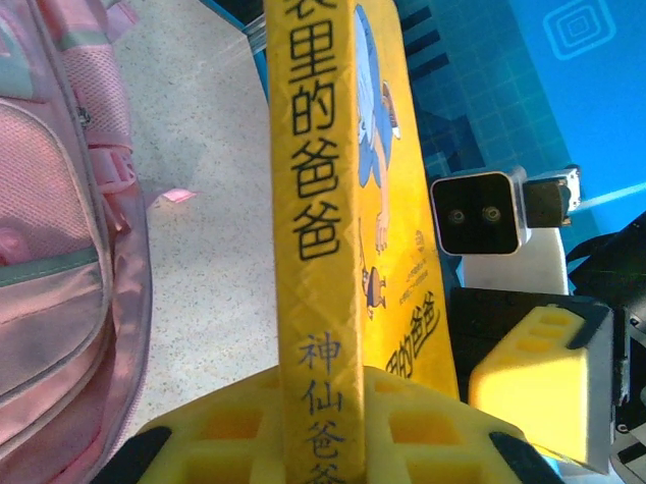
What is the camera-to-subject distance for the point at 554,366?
0.120 m

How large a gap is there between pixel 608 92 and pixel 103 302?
0.659m

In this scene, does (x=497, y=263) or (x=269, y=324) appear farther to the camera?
(x=269, y=324)

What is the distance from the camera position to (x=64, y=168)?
228 mm

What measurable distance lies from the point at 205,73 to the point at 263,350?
1.251 feet

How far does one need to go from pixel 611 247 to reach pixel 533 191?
9.2 cm

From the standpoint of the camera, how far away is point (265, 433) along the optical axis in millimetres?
63

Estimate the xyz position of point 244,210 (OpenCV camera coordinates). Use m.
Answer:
(-0.104, -0.042, 0.524)

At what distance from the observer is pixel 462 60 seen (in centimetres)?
62.7

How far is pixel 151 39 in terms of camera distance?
0.467m

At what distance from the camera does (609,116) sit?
545 mm

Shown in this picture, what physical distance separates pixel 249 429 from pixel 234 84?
62.2cm

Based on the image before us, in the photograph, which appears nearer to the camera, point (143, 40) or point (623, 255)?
point (623, 255)

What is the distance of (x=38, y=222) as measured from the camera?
210mm

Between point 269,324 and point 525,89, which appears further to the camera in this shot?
point 525,89

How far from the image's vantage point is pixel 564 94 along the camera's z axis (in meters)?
0.569

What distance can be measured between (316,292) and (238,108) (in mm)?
597

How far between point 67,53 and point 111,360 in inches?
9.12

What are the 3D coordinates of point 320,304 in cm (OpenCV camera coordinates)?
(0.0, 0.9, 5.6)

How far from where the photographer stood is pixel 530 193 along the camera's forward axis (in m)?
0.187

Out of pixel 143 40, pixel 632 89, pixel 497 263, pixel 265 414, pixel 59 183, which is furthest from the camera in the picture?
pixel 632 89

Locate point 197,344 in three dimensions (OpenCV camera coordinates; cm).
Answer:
(-12.0, 9.8, 37.8)

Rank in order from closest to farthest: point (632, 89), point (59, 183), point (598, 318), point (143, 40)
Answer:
point (598, 318) → point (59, 183) → point (143, 40) → point (632, 89)
